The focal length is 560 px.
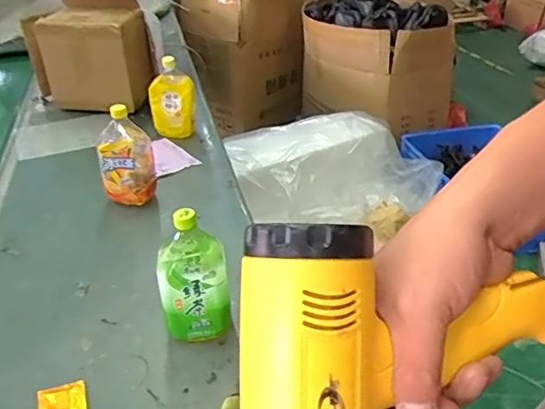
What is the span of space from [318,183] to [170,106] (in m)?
0.74

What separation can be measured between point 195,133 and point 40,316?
696mm

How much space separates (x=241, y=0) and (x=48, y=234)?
1871mm

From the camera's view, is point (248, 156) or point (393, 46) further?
point (393, 46)

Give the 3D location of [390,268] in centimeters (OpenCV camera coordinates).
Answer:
(6.7, 3.6, 31.5)

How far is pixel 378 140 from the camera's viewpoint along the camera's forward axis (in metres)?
2.10

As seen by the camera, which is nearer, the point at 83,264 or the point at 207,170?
the point at 83,264

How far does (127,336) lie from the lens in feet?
2.81

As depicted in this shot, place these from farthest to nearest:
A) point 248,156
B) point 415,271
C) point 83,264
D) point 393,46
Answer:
point 393,46 > point 248,156 > point 83,264 > point 415,271

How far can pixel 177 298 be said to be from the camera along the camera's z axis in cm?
78.9

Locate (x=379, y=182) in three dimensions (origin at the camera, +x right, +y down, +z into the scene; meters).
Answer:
(0.397, -0.080, 2.080)

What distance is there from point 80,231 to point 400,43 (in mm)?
1593

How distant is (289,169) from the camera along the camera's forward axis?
76.89 inches

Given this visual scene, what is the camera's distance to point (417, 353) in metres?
0.29

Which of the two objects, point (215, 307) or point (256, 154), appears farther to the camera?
point (256, 154)

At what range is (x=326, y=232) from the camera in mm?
278

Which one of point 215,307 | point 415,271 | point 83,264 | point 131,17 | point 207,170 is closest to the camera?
point 415,271

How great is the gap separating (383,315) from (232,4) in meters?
2.59

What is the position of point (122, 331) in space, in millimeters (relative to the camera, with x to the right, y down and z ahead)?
(-231, 195, 866)

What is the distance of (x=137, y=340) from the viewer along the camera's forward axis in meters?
0.85

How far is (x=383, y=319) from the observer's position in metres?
0.31

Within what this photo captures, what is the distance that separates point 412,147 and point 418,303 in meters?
2.08

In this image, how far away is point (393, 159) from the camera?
2125 mm
